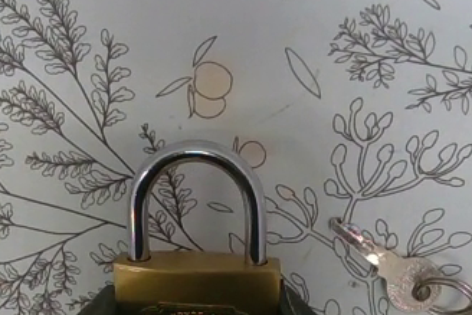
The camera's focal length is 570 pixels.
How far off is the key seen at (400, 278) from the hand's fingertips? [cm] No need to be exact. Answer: Close to 5 cm.
